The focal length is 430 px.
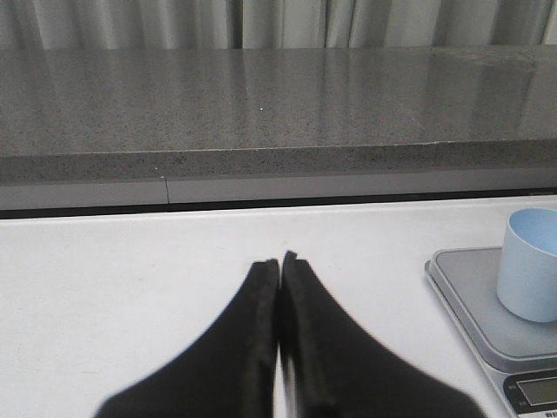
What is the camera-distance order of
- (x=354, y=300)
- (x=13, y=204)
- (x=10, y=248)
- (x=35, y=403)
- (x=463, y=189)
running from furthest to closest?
(x=463, y=189), (x=13, y=204), (x=10, y=248), (x=354, y=300), (x=35, y=403)

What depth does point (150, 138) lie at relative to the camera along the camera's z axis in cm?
59.7

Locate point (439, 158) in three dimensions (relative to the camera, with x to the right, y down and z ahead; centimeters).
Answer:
(22.4, -4.4, 59.7)

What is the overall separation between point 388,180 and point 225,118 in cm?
26.5

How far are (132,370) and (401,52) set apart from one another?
0.956m

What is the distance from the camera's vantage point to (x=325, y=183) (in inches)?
23.97

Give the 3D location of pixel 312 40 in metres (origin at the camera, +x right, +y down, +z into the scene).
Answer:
(0.088, -0.388, 1.115)

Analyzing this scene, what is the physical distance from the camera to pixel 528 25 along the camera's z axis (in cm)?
116.3

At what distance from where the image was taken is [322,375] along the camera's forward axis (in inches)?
2.60

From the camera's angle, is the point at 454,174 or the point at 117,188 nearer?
the point at 117,188

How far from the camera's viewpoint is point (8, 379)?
373mm

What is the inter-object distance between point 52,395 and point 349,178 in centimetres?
42.6

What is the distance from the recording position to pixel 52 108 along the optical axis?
2.299ft

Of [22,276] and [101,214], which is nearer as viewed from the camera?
[22,276]

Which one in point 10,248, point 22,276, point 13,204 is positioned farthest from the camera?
point 13,204

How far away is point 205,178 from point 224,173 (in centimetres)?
2.7

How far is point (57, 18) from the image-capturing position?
1.060 metres

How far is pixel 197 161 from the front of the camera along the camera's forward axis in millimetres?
570

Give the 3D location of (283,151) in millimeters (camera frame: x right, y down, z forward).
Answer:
(5, -51, 572)

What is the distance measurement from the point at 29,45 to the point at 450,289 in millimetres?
1159

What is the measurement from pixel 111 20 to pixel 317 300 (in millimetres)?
1139

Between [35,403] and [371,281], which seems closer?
[35,403]

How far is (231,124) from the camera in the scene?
25.48 inches
